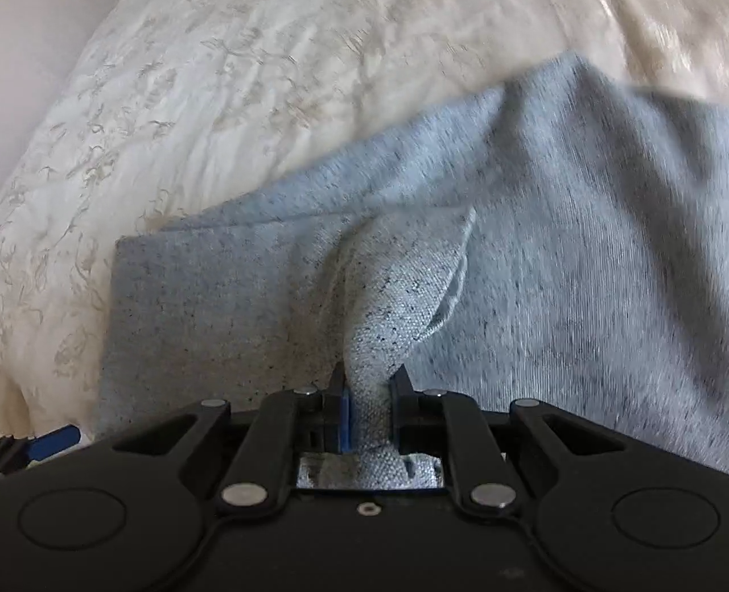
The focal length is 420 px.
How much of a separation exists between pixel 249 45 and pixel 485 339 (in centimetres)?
37.4

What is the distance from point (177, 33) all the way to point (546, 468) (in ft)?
2.104

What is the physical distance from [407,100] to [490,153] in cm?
7.7

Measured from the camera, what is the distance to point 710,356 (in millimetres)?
129

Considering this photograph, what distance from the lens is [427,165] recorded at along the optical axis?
21.3cm

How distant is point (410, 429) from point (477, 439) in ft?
0.087

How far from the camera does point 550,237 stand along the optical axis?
0.564ft

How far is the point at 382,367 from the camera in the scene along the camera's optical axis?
12.8 centimetres

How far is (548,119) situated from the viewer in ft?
0.620

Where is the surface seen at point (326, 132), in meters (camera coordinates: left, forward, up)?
(0.026, 0.268, 0.109)

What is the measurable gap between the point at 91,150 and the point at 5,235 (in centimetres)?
30.8

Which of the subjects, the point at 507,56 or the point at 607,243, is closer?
the point at 607,243

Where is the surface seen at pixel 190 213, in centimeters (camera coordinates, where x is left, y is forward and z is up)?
(13.7, 31.1, 6.4)

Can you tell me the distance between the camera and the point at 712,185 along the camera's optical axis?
142mm

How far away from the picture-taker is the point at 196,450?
7.0 centimetres

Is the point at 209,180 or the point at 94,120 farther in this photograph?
the point at 94,120

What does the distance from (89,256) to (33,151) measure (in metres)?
0.525

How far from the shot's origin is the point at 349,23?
30.2cm

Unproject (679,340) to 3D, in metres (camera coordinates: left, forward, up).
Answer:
(-0.130, 0.139, -0.020)

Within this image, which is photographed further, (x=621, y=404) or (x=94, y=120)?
(x=94, y=120)

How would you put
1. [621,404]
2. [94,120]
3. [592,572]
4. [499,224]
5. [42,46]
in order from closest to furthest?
[592,572] → [621,404] → [499,224] → [94,120] → [42,46]

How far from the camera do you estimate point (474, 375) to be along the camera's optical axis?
157 mm

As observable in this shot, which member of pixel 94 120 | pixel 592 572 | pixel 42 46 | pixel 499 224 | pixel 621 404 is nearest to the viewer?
pixel 592 572
